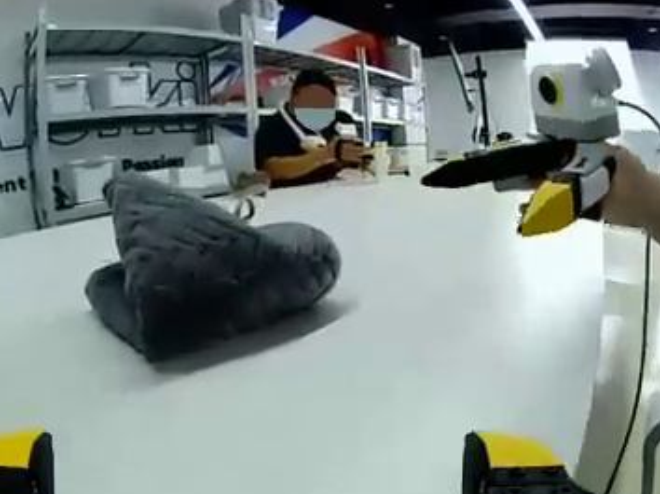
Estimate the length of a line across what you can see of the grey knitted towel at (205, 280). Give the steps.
Physical size ~ 10.7 cm
Opposite edges: (184, 354), (227, 211)
Size in the image = sqrt((227 - 184)**2 + (354 - 211)**2) = 149 px
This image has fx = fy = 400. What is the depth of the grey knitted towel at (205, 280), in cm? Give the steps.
Distance from the camera = focal length * physical size / size in the image = 400 * 10.7 / 149 = 28.7 cm
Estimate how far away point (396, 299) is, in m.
0.343
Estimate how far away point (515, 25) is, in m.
4.459
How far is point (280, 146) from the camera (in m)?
1.803
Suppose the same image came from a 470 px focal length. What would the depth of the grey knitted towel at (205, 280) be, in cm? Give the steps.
Distance from the camera = focal length * physical size / size in the image = 470 * 10.7 / 149 = 33.8 cm
